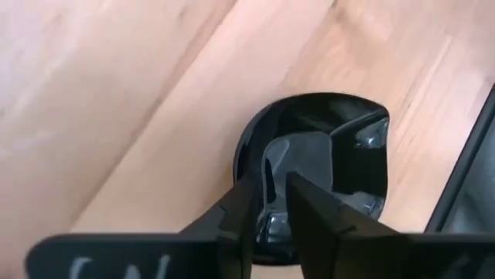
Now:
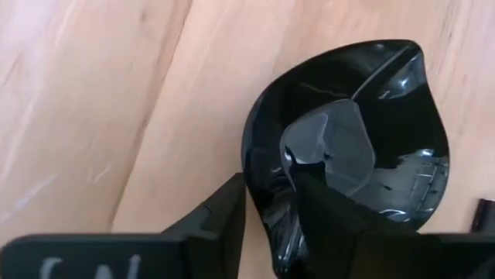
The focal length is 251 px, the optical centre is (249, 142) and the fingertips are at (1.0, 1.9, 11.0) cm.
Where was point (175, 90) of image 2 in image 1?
[192, 83]
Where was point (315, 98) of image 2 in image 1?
[302, 125]
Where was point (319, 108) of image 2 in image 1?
[303, 133]
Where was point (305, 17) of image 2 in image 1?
[310, 55]
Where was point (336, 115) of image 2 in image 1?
[315, 142]
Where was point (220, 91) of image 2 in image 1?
[228, 97]
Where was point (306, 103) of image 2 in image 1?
[296, 127]
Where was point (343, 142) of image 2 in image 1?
[311, 166]
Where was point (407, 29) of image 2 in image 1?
[380, 90]
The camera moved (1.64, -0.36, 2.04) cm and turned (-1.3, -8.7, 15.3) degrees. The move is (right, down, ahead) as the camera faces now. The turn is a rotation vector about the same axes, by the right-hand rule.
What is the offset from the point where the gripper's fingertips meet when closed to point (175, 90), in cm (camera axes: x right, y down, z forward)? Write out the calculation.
Same point in image 1: (192, 83)
Lens distortion: small
With the camera's turn undone = (192, 83) rotated by (1.3, 8.7, -15.3) degrees = (217, 90)
Disparity in x = 217 - 175 = 42 px
Pixels from centre = 217 - 249 = -32 px
Depth = (focal length * move right - pixels from centre * move ahead) / disparity = (251 * 1.64 - (-32) * 2.04) / 42 = (411.64 - (-65.28)) / 42 = 476.92 / 42 = 11.4 cm
Right of the camera = (x - centre x) * depth / focal length = (175 - 249) * 11.4 / 251 = -3.4 cm
Down from the camera = (y - centre y) * depth / focal length = (90 - 142) * 11.4 / 251 = -2.4 cm
From the fingertips = (right, down, depth) - fingertips = (-3.4, -2.4, 11.4) - (1.0, 1.9, 11.0) = (-4.4, -4.3, 0.4) cm
Is that point where the fingertips would close? no
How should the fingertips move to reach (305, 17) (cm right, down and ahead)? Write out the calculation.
Same point in image 1: (310, 55)
Lens distortion: small
With the camera's turn undone = (310, 55) rotated by (1.3, 8.7, -15.3) degrees = (325, 26)
Disparity in x = 325 - 305 = 20 px
Pixels from centre = 325 - 249 = 76 px
Depth = (focal length * move right - pixels from centre * move ahead) / disparity = (251 * 1.64 - 76 * 2.04) / 20 = (411.64 - 155.04) / 20 = 256.6 / 20 = 12.8 cm
Right of the camera = (x - centre x) * depth / focal length = (305 - 249) * 12.8 / 251 = 2.9 cm
Down from the camera = (y - centre y) * depth / focal length = (17 - 142) * 12.8 / 251 = -6.4 cm
From the fingertips = (right, down, depth) - fingertips = (2.9, -6.4, 12.8) - (1.0, 1.9, 11.0) = (1.9, -8.3, 1.8) cm
Is that point where the fingertips would close? no
